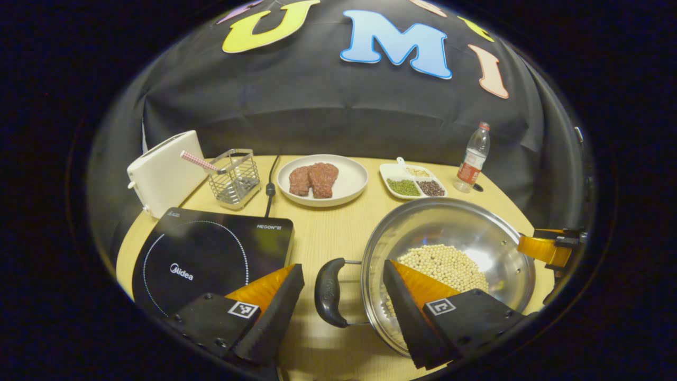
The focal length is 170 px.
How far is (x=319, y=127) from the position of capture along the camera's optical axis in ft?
1.541

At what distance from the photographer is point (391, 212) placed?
8.82 inches

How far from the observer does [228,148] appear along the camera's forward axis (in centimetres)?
49.9

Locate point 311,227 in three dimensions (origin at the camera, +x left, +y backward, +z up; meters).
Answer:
(0.048, -0.301, -0.072)

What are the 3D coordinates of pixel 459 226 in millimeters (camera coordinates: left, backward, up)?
(-216, -237, -67)

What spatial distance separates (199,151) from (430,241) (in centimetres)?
64.4

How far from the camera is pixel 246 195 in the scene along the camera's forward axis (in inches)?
13.44

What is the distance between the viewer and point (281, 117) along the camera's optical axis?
0.442 m

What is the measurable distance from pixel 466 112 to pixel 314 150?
22.77 inches

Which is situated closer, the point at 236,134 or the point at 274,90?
the point at 274,90

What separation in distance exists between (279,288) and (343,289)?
0.131m

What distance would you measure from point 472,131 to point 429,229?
53.5cm

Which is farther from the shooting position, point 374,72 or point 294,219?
point 374,72

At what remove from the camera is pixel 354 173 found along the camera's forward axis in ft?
1.438

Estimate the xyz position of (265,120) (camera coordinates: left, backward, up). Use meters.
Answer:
(0.220, -0.443, 0.253)

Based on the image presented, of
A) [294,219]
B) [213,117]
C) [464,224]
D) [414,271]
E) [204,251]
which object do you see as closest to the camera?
[414,271]

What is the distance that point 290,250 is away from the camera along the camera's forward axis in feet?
0.686

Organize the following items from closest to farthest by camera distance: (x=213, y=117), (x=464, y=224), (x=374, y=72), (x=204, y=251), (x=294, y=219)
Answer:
1. (x=204, y=251)
2. (x=464, y=224)
3. (x=294, y=219)
4. (x=374, y=72)
5. (x=213, y=117)

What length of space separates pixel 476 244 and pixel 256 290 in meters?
0.332

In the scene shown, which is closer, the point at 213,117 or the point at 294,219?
the point at 294,219

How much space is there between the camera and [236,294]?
0.267 ft

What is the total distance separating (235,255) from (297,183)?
0.803 ft

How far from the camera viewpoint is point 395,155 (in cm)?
53.5
